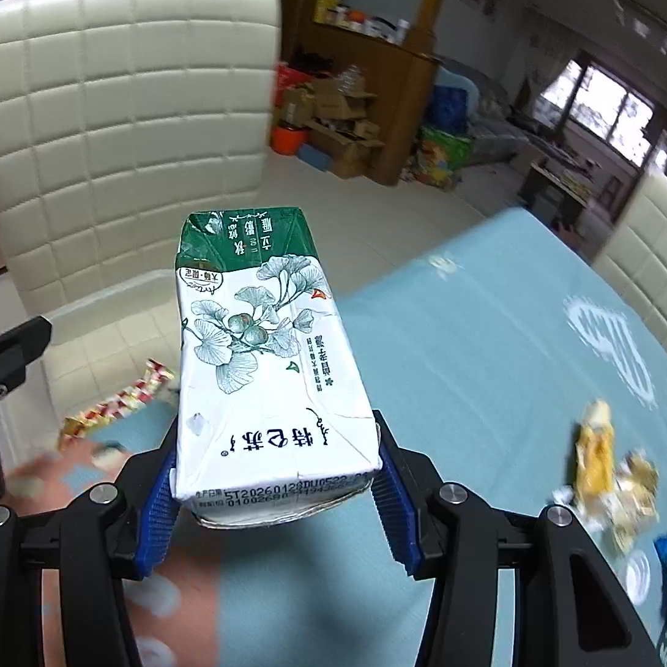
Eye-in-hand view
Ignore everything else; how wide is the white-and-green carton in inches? ~1.9 inches
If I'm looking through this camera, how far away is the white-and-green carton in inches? ~3.6 inches
